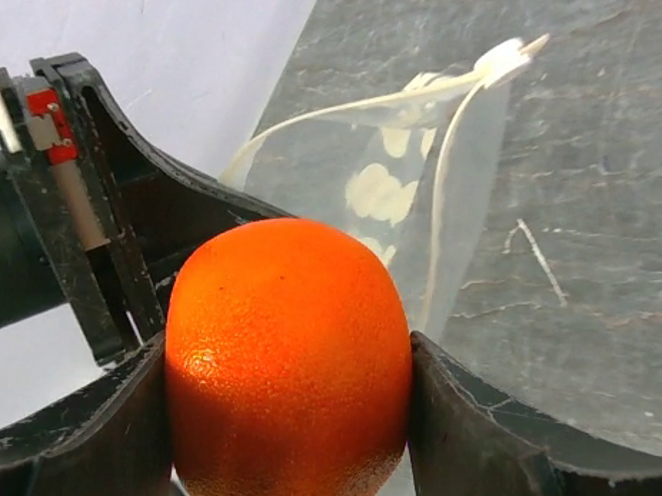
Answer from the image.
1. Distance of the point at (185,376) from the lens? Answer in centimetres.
About 11.3 cm from the camera.
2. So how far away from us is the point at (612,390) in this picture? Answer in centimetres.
Somewhere near 31.3 cm.
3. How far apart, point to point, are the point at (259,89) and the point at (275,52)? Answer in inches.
I get 2.8 in.
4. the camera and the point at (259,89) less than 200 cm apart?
Yep.
